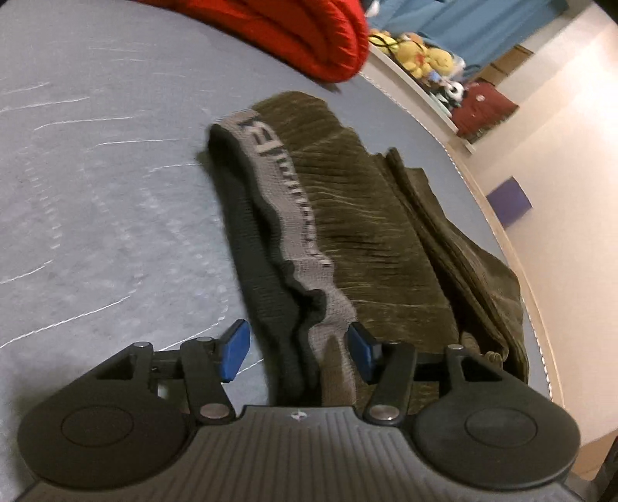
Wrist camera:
Q: Does the camera see point [73, 170] at a greater distance than the red cushion seen at [483, 108]?
A: no
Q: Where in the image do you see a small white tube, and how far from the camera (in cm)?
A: I can't see the small white tube here.
Q: the grey bed cover seen at [97, 193] or point [472, 221] nearer to camera
A: the grey bed cover seen at [97, 193]
Q: Looking at this photo, what's the depth of the grey elastic waistband seen at [294, 216]?
A: about 20.6 centimetres
